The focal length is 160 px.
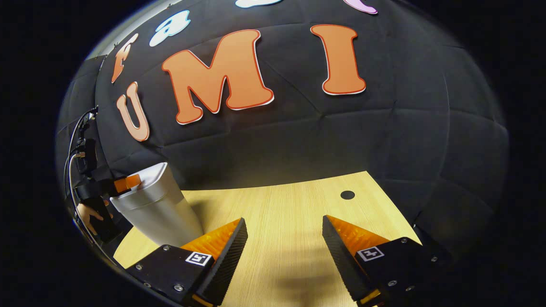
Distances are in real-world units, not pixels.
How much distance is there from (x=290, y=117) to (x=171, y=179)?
41.6cm

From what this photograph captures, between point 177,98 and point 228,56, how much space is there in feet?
0.793

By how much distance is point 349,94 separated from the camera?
0.407 metres

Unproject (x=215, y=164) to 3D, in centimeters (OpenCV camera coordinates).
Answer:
(-23.2, 4.9, 58.3)

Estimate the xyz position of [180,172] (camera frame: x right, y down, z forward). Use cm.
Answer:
(-43.2, 10.2, 62.1)

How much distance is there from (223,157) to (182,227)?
325 millimetres

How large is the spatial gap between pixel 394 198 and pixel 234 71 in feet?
3.279

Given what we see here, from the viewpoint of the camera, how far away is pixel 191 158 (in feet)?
1.874

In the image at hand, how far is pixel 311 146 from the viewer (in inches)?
20.48

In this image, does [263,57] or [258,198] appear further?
[258,198]

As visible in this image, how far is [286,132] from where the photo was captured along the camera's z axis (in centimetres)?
49.5

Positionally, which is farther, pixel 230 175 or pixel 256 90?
pixel 230 175

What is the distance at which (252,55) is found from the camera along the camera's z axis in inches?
14.07

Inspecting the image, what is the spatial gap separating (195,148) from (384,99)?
0.728 meters

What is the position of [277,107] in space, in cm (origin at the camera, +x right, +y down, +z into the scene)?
(1.2, -15.8, 44.9)

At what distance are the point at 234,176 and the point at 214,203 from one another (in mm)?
168

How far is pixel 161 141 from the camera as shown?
531 millimetres

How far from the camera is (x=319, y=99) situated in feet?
1.400

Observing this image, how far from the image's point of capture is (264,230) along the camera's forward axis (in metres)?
0.431

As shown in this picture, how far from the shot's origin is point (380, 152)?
512 mm

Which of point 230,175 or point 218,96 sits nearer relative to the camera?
point 218,96
